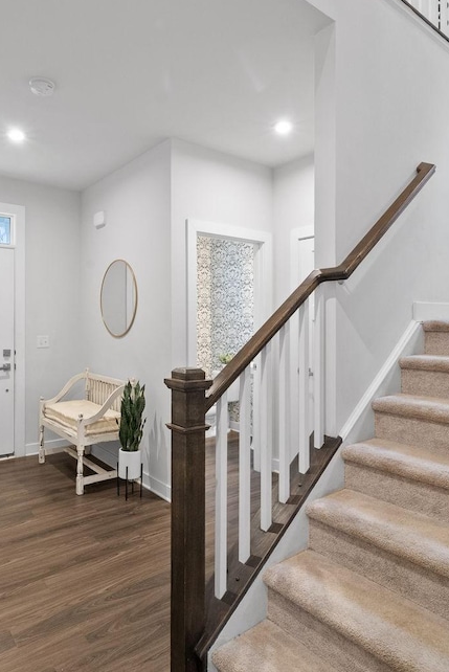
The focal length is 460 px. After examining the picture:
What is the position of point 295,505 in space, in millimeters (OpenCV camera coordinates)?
(282, 681, 1909)

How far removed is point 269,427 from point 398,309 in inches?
44.5

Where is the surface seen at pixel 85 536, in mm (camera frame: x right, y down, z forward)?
(-885, 1257, 2888)

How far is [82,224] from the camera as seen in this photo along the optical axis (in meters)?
4.89

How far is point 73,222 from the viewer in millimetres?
4866

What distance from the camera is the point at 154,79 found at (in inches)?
106

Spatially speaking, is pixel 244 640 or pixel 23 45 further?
pixel 23 45

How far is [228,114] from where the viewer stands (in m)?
3.19

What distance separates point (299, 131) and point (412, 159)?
1.18 metres

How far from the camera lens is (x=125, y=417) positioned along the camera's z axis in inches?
141

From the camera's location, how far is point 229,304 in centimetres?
580

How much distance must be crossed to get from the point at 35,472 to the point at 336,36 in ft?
12.9

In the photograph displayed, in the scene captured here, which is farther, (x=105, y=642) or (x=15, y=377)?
(x=15, y=377)

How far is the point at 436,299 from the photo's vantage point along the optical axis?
2878 millimetres

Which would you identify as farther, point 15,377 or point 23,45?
point 15,377

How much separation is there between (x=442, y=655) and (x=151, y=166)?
11.7 ft

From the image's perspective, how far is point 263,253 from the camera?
431 cm

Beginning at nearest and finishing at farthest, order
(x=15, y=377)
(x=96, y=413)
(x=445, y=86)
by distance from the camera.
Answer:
(x=445, y=86) → (x=96, y=413) → (x=15, y=377)

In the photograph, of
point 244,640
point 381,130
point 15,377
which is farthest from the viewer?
point 15,377

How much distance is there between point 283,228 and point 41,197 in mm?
2526

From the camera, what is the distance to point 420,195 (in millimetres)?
2662

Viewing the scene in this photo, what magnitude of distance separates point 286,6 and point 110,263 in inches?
110

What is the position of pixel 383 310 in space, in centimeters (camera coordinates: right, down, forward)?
(82, -14, 244)
